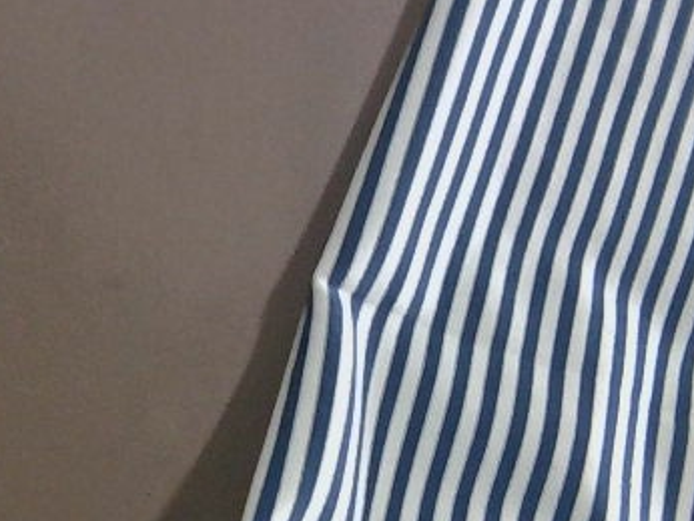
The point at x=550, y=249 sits 19.7 cm from the camera.
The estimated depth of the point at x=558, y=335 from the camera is 19.6 cm.
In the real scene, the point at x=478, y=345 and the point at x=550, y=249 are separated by 2.5 cm, point to point.
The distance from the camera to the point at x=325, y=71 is 18.5 cm.
